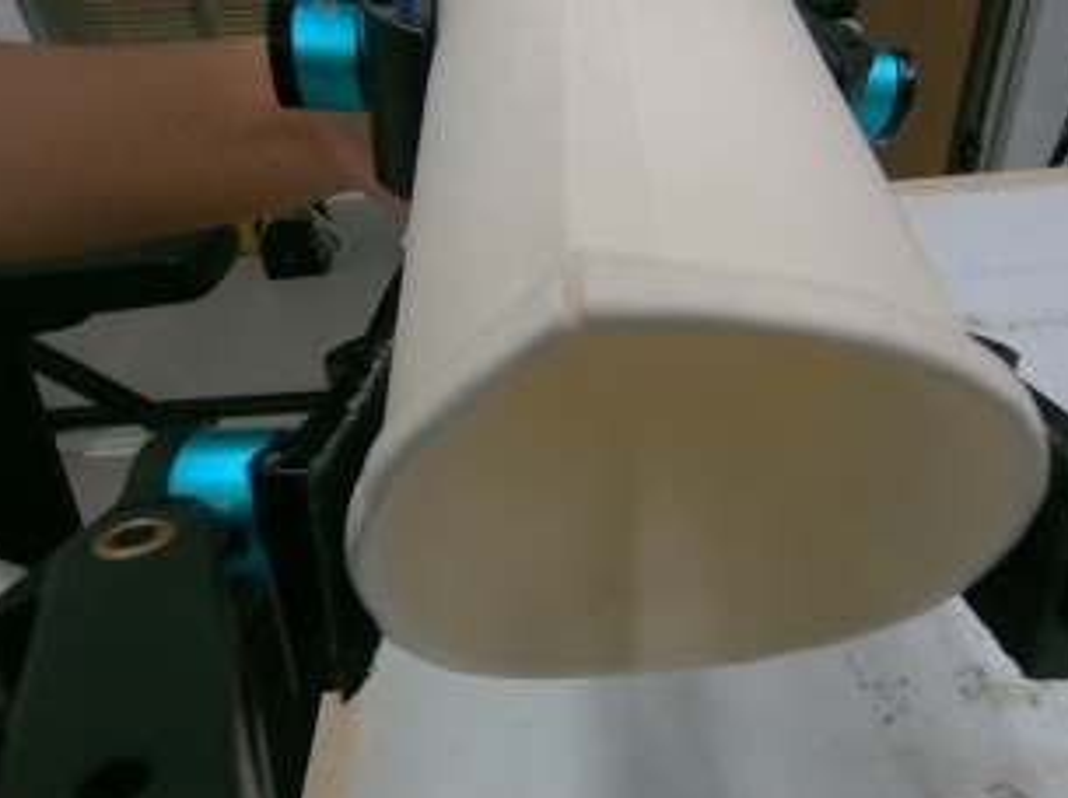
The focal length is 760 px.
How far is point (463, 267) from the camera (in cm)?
7.2
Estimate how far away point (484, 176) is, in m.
0.077
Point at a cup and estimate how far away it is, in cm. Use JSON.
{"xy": [684, 474], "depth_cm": 7.3}
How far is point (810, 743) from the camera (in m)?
0.197
